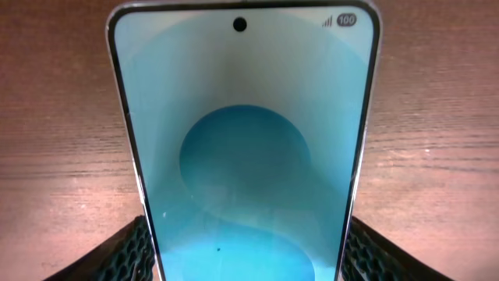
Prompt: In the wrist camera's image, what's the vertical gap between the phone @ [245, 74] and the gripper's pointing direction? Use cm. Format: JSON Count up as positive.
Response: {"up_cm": 5.8}

